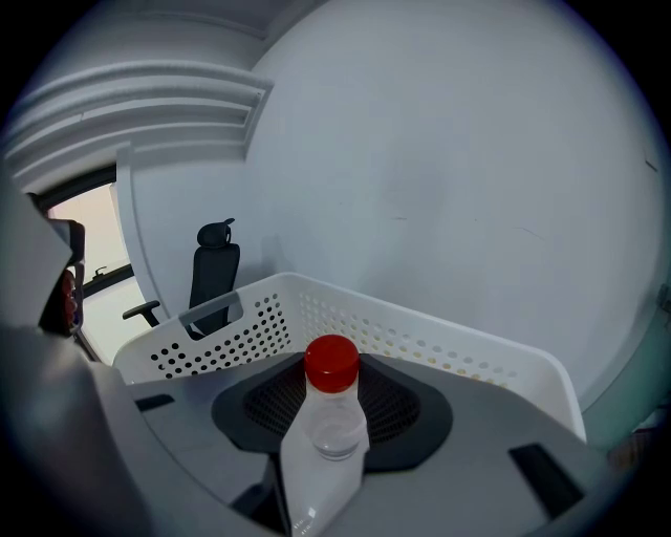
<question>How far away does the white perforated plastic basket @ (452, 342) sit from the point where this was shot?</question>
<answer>4.6 inches.</answer>
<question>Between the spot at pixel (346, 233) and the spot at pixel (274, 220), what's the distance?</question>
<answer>24.8 inches.</answer>
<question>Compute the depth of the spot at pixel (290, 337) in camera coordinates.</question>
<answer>10.3 inches.</answer>
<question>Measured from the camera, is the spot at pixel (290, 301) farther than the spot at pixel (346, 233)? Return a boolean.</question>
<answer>False</answer>
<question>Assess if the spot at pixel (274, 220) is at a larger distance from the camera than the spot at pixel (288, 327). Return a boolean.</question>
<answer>True</answer>
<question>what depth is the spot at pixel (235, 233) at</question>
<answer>49.1 inches.</answer>
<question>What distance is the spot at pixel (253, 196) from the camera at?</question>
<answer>45.9 inches.</answer>
